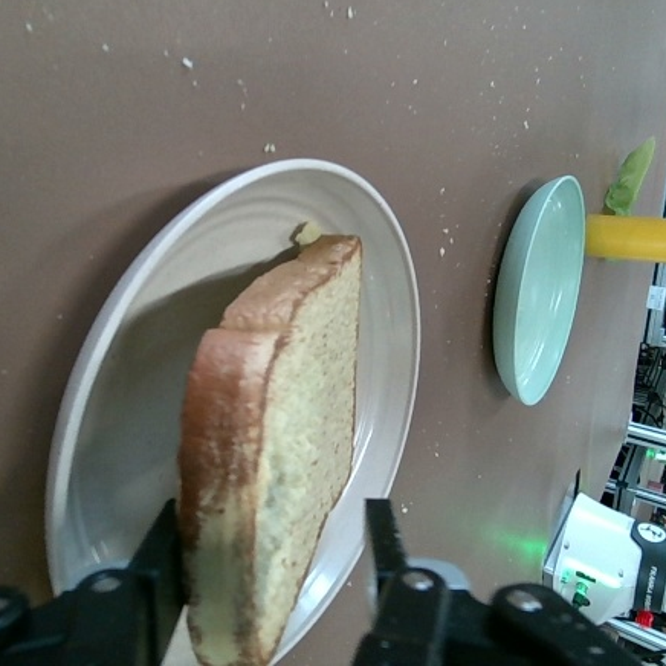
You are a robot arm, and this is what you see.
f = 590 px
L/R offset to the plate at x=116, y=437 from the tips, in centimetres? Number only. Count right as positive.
-5.1
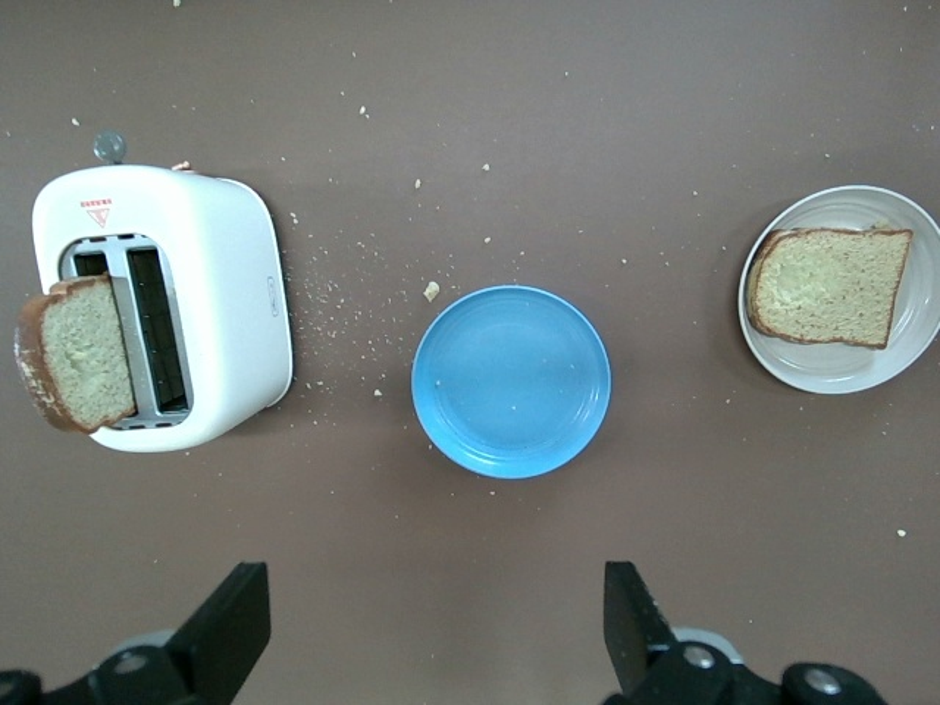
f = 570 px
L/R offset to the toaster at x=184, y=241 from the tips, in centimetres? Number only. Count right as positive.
-20.6
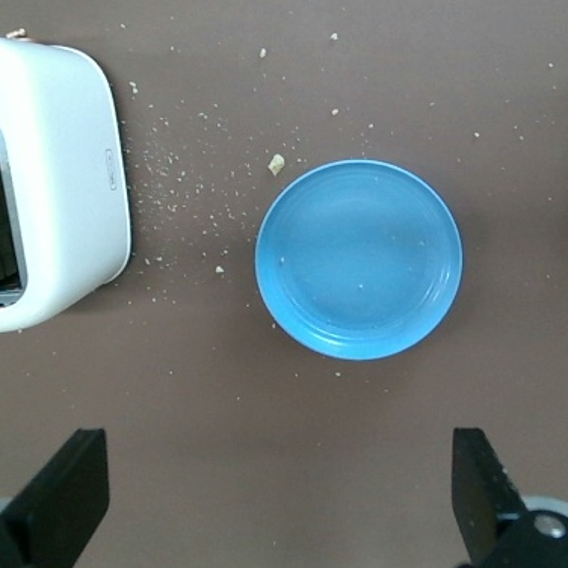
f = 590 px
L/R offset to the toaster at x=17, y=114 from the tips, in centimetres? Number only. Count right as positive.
-20.4
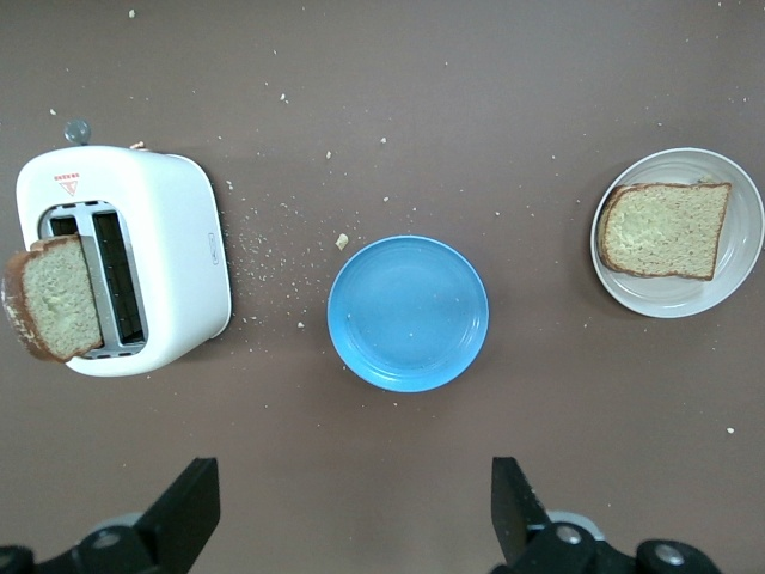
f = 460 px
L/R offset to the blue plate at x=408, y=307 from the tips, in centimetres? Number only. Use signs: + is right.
+3.7
